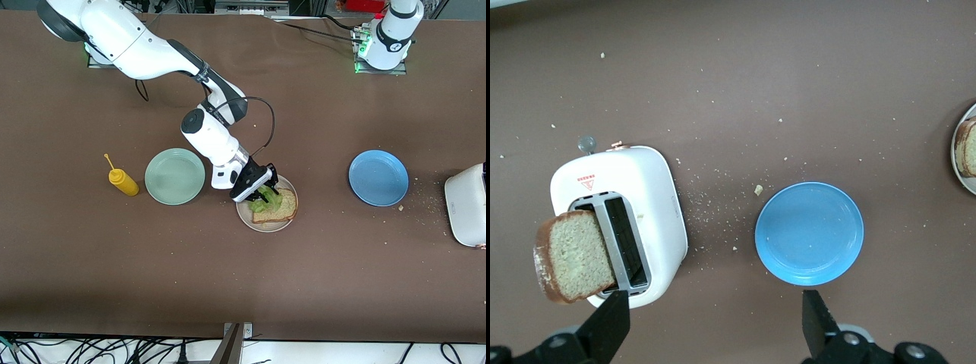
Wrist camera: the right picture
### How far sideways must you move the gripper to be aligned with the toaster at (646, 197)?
11.0 centimeters to the left

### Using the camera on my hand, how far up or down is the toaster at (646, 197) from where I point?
2.6 centimeters up

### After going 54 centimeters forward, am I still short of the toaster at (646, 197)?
no

